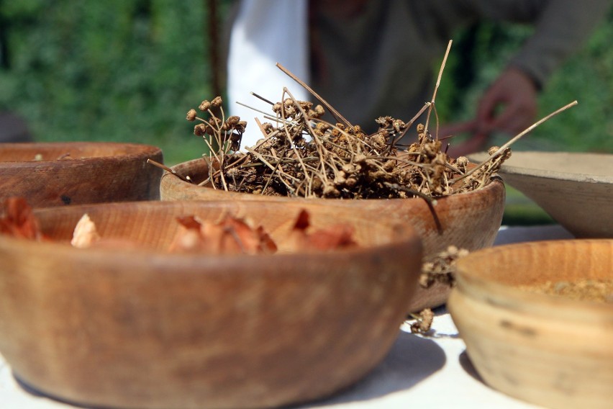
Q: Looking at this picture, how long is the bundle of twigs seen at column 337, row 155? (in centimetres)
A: 22.6 centimetres.
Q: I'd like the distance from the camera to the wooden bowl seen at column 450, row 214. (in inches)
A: 24.4 inches.
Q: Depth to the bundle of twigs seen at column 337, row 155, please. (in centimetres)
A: 66.4 centimetres.
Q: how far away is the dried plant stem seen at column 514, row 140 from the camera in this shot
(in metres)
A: 0.675 metres.
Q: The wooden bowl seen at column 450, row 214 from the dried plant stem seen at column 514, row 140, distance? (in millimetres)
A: 82 millimetres.
